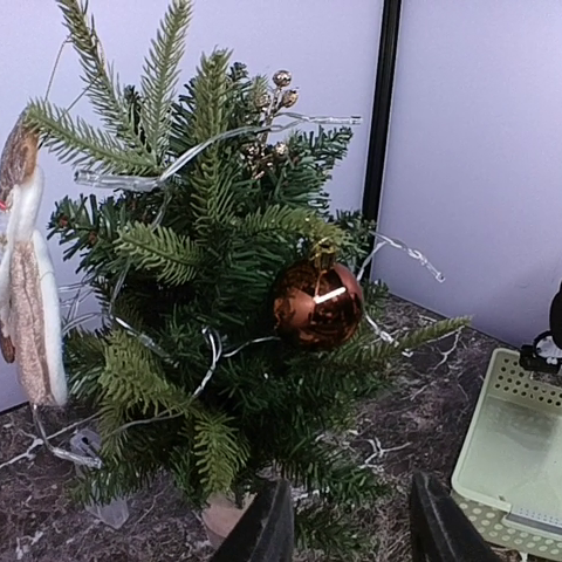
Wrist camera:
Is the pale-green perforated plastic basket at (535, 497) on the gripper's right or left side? Right.
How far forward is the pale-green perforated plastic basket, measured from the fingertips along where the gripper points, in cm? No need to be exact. 20 centimetres.
